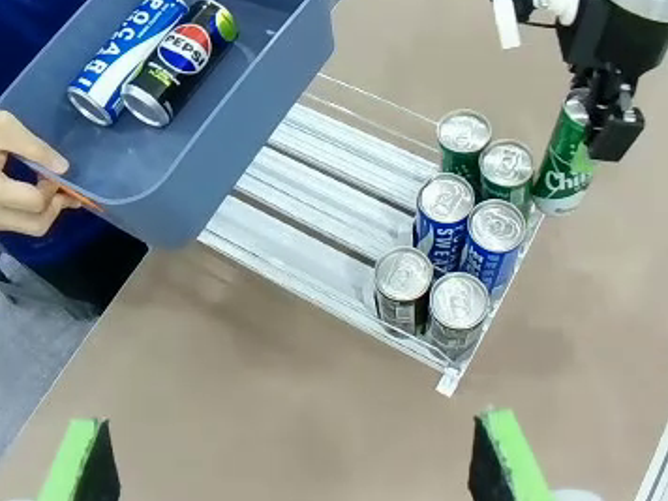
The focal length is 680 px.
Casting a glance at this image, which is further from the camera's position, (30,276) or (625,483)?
(30,276)

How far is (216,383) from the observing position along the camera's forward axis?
2.276 ft

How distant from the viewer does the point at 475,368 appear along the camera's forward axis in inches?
26.66

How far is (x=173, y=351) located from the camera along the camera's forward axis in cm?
71.2

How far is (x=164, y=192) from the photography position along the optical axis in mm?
467

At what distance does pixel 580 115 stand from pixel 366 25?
42.1 centimetres

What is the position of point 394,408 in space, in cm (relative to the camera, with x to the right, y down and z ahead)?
(6.2, 15.9, 66.9)

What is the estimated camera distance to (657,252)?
2.331ft

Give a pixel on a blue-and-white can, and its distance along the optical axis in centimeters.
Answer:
(121, 55), 55.7 centimeters

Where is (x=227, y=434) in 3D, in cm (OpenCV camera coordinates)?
(-10.7, 18.9, 67.1)

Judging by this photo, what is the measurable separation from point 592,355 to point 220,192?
41.7cm

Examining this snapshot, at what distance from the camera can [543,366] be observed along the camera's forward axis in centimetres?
67.2

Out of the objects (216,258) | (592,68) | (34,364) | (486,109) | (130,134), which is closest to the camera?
(592,68)

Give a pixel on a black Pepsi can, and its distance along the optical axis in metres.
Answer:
[182, 60], 0.550 metres

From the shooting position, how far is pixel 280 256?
742 mm

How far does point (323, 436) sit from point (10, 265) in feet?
4.757

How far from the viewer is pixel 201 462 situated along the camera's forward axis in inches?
26.00

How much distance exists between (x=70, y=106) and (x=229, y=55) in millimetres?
154

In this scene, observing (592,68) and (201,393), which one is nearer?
(592,68)
